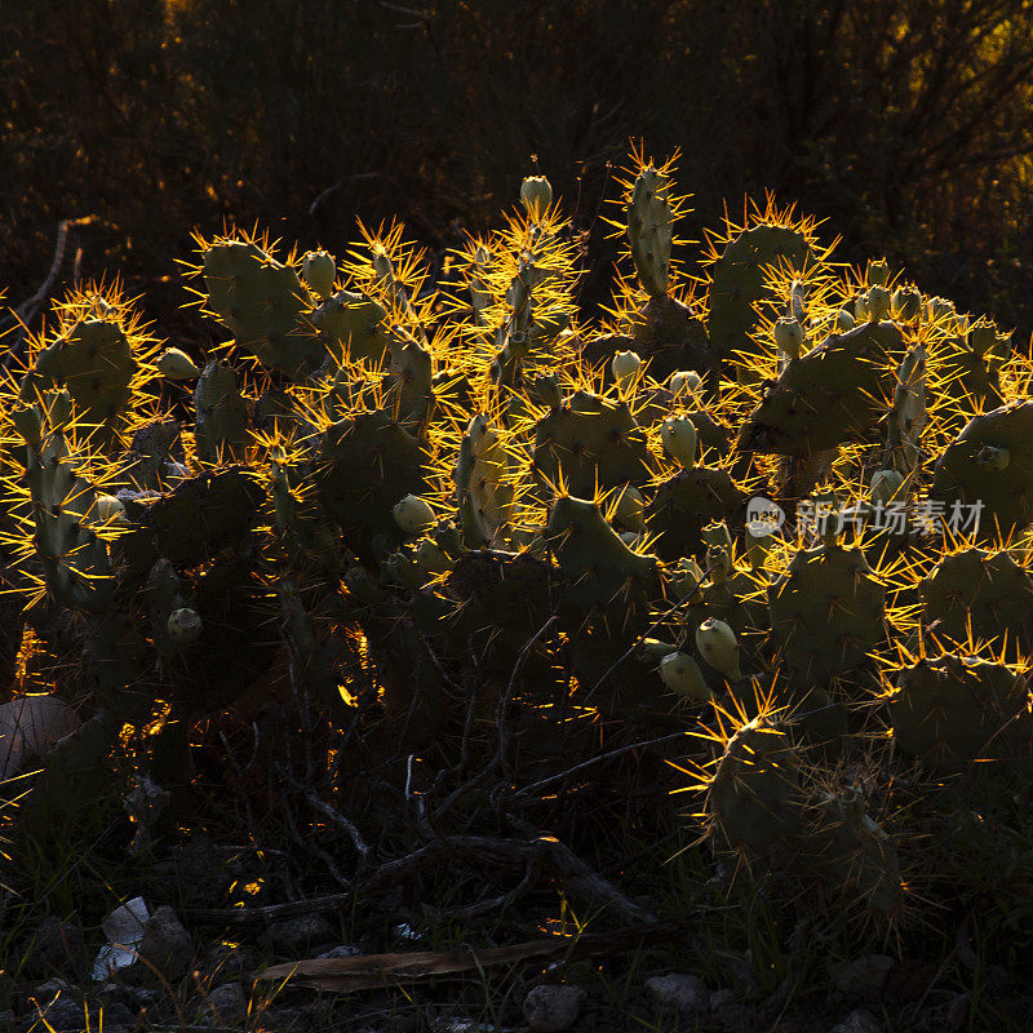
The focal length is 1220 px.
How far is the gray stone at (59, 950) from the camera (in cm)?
244.5
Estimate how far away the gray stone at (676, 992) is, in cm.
218.6
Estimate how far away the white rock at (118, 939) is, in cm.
248.4
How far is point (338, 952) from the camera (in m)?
2.417
